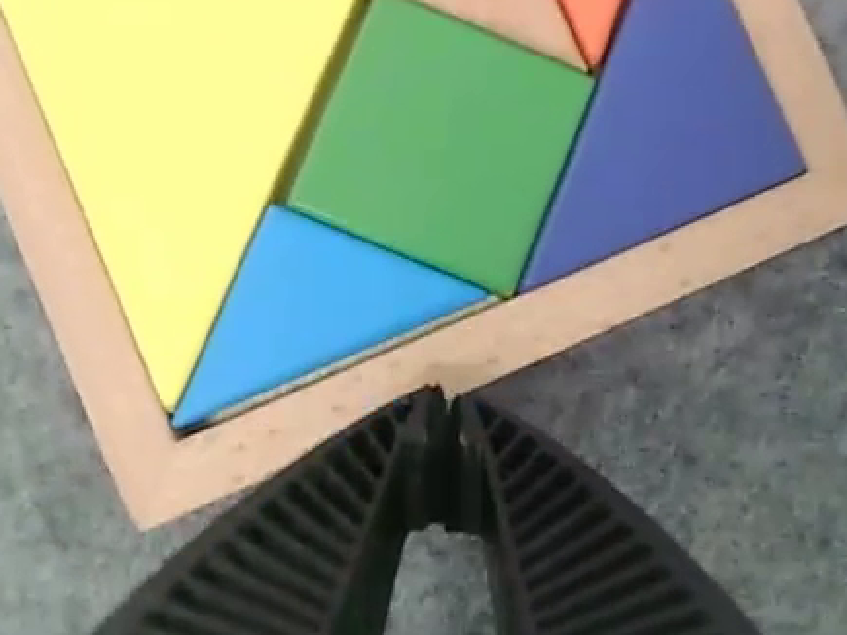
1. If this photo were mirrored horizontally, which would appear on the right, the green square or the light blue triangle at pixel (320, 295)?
the light blue triangle
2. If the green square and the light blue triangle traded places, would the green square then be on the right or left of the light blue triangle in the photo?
left
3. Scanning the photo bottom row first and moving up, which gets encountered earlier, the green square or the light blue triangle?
the light blue triangle
